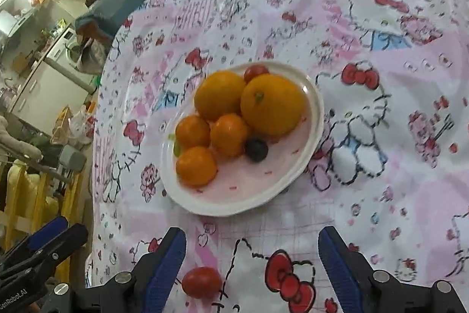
If this image were a map with north pointing up, which of the red tomato at pixel (x=201, y=282) or the small dark round fruit at pixel (x=256, y=148) would lie further north? Format: JSON
Answer:
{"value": "the small dark round fruit"}
Cropping in from just one edge, from which edge, bottom or top, would the red tomato at pixel (x=201, y=282) survive longer than the small dark round fruit at pixel (x=256, y=148)? Format: JSON
Answer:
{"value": "top"}
